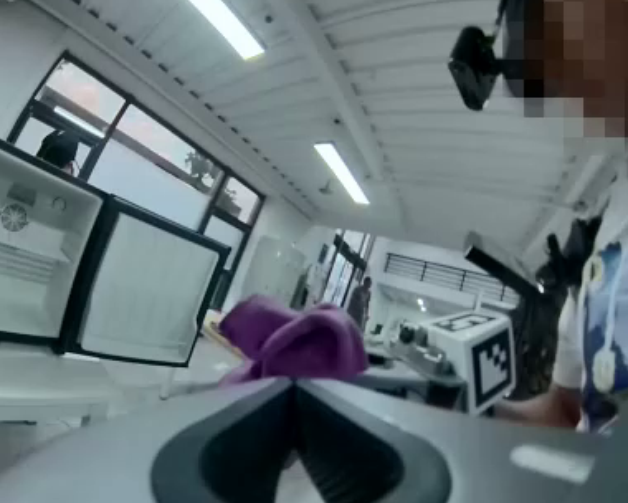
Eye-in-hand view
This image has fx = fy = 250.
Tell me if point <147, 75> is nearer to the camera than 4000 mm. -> Yes
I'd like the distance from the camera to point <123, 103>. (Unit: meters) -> The depth of point <123, 103> is 2.056 m.
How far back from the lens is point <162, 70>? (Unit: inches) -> In this image, the depth of point <162, 70> is roughly 79.6 in.
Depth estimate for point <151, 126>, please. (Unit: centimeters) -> The depth of point <151, 126> is 241.9 cm.
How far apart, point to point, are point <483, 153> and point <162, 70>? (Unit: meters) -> The straight-line distance between point <483, 153> and point <162, 70> is 3.270 m.
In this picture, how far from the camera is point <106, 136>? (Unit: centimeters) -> The camera is separated from point <106, 136> by 200.8 cm.
